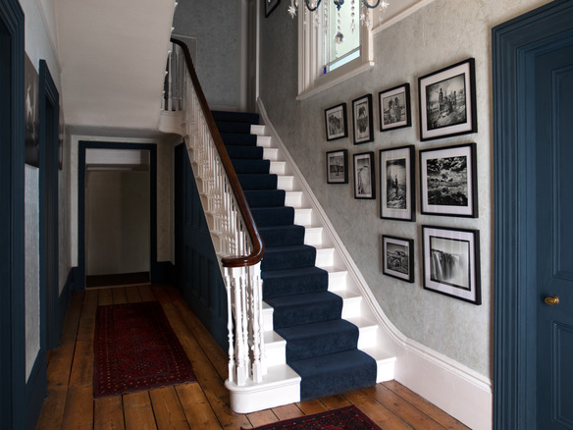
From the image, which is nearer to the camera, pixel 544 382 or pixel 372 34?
pixel 544 382

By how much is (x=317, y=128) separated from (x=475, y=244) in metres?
2.62

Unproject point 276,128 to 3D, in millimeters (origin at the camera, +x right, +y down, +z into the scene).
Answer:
(-131, -1166, 6407)

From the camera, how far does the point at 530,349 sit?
2.59m

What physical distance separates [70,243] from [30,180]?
4.42 m

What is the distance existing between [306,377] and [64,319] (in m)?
3.45

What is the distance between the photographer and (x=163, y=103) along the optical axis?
6.43 meters

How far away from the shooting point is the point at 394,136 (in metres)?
3.69

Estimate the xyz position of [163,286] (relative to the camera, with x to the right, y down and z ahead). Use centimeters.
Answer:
(-194, 113, 770)

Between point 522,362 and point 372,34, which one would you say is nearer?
point 522,362

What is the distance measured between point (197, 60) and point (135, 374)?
18.4ft

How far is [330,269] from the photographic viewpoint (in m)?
4.62

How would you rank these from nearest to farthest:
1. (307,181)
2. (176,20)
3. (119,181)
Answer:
(307,181) → (176,20) → (119,181)

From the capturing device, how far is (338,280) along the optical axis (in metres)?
4.46

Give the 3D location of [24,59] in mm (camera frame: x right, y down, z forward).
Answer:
(-1372, -817, 2605)

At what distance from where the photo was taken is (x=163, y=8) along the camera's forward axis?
3.81 meters

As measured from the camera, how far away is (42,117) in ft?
12.0

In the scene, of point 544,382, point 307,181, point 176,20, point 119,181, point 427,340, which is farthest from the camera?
point 119,181

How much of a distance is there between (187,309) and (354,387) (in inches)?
120

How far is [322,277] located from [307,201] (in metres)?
1.18

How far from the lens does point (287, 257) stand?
15.1 feet

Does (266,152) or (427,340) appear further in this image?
(266,152)

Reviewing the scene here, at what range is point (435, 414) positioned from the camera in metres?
3.11
